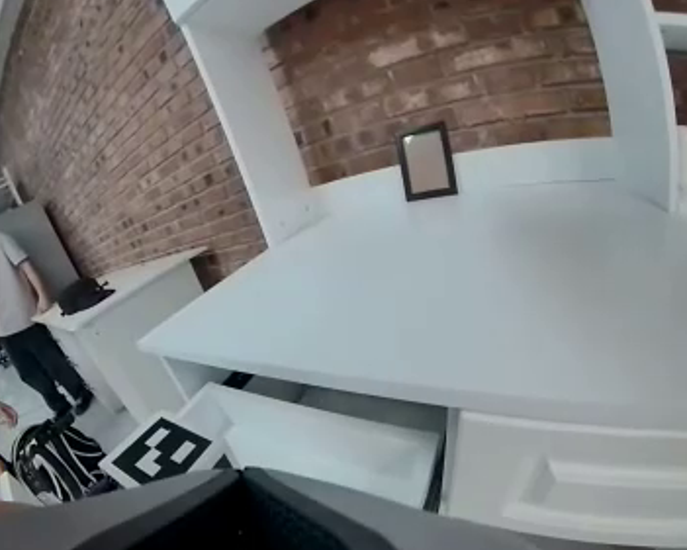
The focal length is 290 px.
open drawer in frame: Yes.
